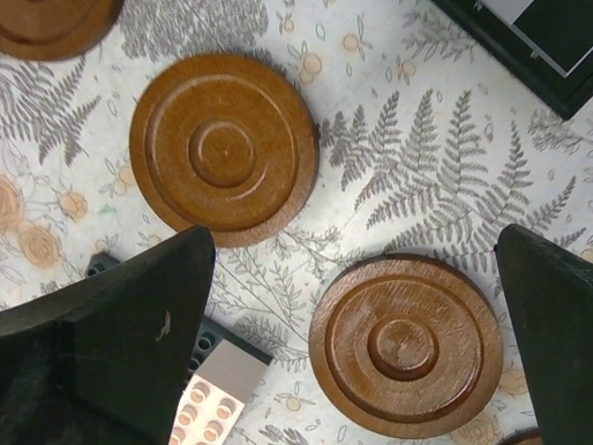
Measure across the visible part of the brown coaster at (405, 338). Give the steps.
Actual size ≈ 10.8 cm
Edge pixels: (309, 347), (502, 347)
Apparent size = 502 - 309 = 193 px
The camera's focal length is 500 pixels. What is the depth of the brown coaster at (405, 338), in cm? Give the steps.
Depth = focal length × actual size / apparent size = 500 × 10.8 / 193 = 28.0 cm
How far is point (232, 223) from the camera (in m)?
0.285
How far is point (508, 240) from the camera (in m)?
0.140
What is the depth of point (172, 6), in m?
0.280
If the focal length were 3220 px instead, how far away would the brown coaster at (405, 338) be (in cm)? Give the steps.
Depth = focal length × actual size / apparent size = 3220 × 10.8 / 193 = 180.2 cm
